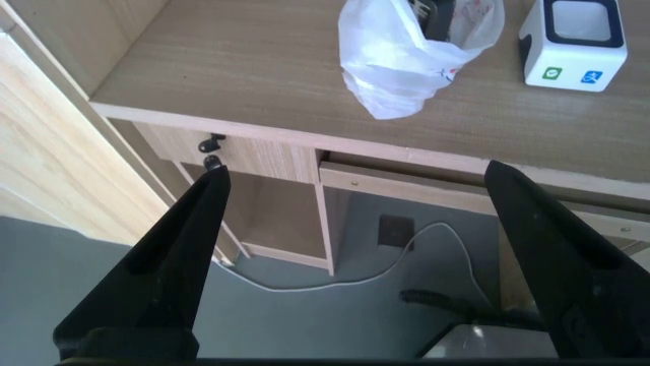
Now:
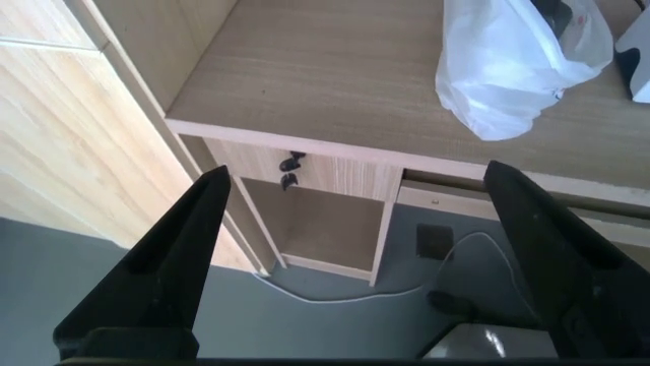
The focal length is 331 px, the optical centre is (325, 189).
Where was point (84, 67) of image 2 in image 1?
out of view
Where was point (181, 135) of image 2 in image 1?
[110, 119]
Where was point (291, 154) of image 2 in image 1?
[211, 135]
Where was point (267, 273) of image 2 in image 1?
[230, 263]
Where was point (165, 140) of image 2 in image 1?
[92, 124]
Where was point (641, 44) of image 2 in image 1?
[533, 30]
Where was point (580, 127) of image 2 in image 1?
[475, 108]
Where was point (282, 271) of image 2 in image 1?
[246, 261]
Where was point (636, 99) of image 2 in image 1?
[528, 82]
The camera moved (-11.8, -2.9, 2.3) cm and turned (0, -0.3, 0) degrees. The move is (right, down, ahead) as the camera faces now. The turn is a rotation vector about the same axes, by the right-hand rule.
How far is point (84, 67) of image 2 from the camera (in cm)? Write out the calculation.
Same point in image 1: out of view, so can't triangulate
Depth by eye ≈ 36.8 cm
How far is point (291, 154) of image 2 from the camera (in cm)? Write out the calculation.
Same point in image 1: (211, 135)
Lens distortion: small
Without the rotation = (211, 135) rotated by (0, 0.3, 0) degrees = (213, 135)
Parallax in x = 213 − 291 = -78 px
Pixels from centre = 213 − 325 = -112 px
Depth = (focal length × move right − pixels from centre × move ahead) ÷ parallax = (331 × (-11.8) − (-112) × 2.3) ÷ (-78) = (-3905.8 − (-257.6)) ÷ (-78) = -3648.2 ÷ (-78) = 46.8 cm
